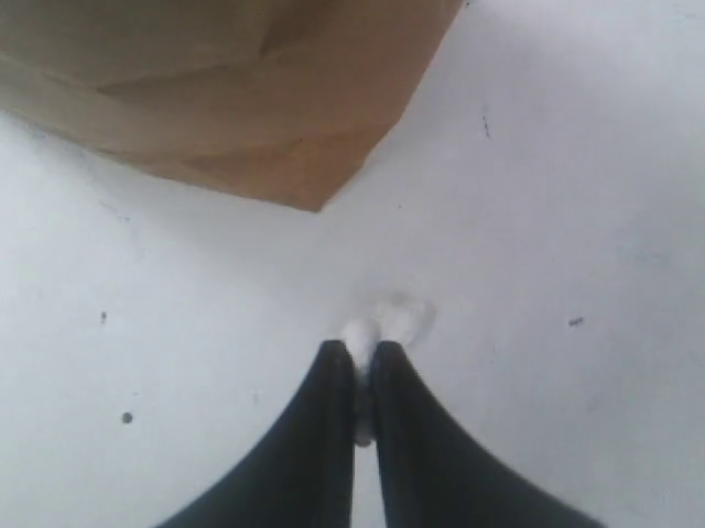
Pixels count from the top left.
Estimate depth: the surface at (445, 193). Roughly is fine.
27 centimetres

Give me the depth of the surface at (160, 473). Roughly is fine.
23 centimetres

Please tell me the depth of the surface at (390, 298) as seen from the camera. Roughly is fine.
25 centimetres

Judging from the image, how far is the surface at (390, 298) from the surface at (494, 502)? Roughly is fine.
19 centimetres

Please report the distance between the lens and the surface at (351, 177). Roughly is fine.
26 centimetres

